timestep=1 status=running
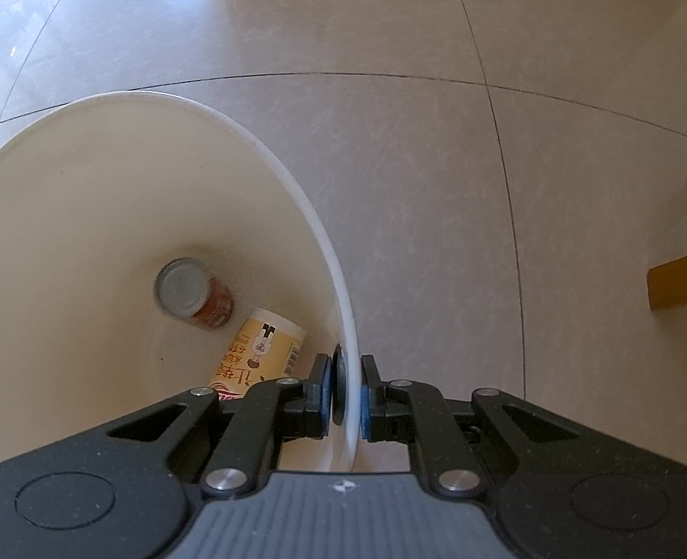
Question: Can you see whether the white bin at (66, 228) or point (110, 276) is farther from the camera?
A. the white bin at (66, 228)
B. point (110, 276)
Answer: B.

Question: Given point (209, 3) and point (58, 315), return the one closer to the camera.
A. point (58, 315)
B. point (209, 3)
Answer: A.

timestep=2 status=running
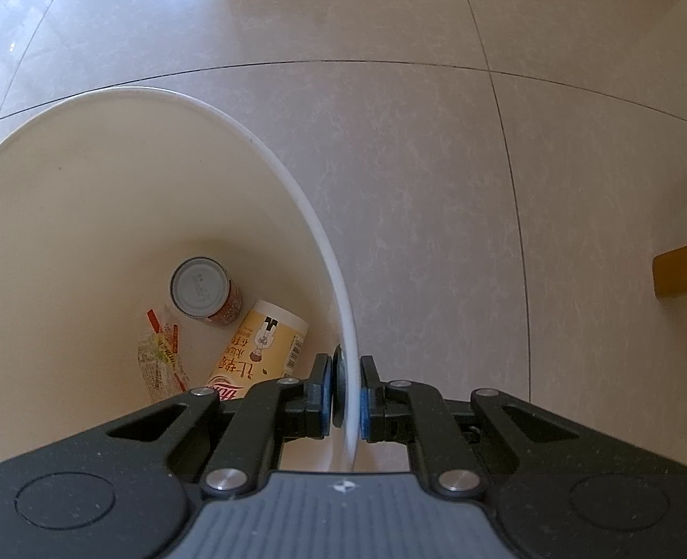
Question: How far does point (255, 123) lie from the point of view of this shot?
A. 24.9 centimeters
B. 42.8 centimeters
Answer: B.

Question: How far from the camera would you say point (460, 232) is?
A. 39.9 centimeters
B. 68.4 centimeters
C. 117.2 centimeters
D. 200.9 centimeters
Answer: A.

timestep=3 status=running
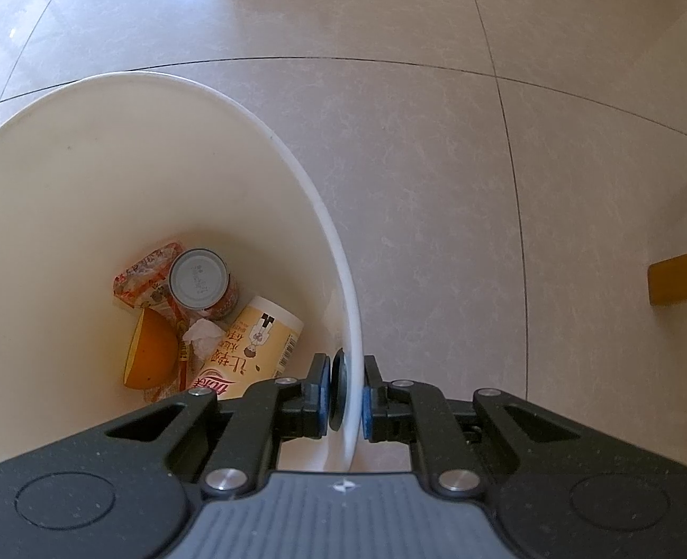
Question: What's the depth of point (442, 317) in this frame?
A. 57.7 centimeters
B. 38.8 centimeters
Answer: B.

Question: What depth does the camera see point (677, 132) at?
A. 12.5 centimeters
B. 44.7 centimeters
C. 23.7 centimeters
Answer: B.

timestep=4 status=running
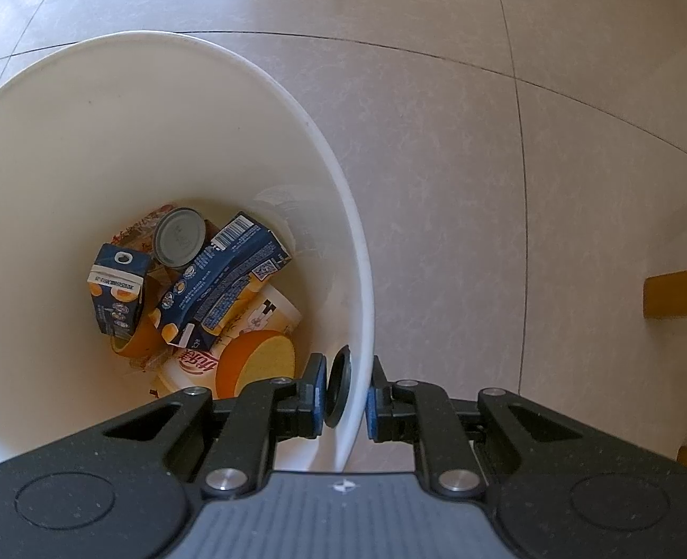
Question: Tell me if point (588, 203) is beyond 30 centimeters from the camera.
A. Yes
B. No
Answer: A.

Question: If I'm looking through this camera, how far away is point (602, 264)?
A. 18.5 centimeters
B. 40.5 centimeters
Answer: B.

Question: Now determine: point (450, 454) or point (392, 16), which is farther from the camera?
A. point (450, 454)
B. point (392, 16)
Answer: B.

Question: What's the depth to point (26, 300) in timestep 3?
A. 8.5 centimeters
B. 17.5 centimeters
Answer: B.

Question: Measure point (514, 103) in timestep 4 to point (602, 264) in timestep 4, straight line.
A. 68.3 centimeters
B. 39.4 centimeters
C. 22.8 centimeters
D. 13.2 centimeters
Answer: C.

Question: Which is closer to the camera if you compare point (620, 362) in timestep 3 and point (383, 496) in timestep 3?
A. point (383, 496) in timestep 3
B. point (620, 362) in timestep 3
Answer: A.

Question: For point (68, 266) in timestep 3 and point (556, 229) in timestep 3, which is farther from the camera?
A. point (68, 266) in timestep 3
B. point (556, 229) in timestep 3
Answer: B.

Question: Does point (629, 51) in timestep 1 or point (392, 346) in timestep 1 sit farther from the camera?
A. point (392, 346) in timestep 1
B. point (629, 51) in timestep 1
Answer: B.

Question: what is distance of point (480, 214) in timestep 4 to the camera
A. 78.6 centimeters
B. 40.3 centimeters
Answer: B.

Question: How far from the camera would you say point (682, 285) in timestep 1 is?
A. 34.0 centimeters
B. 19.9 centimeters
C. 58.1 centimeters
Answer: A.

